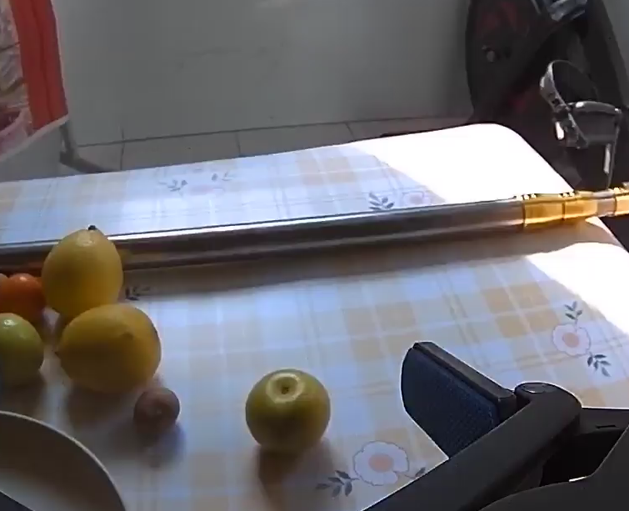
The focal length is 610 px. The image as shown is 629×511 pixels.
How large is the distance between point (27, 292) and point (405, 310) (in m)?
0.26

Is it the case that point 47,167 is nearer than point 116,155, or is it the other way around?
point 47,167

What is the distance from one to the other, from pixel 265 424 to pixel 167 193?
0.29m

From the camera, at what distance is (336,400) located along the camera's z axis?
375 mm

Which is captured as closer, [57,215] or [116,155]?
[57,215]

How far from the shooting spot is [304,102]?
1.59 m

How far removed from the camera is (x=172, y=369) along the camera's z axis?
15.35 inches

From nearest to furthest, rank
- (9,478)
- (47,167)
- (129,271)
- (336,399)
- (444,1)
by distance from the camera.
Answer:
(9,478), (336,399), (129,271), (47,167), (444,1)

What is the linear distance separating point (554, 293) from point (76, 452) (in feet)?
1.14

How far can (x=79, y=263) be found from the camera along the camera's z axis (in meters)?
0.39

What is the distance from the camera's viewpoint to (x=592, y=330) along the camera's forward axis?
419mm

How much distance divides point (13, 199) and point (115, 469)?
318 mm

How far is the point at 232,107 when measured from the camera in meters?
1.55

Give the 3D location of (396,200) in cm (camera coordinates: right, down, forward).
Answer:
(7.2, -4.7, 54.1)

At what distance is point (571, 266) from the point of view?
18.60 inches

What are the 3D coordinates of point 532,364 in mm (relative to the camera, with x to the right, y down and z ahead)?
(148, 74, 395)

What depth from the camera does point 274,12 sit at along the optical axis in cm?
142.2

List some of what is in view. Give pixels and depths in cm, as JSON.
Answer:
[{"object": "empty plate", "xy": [54, 463], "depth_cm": 30.8}]
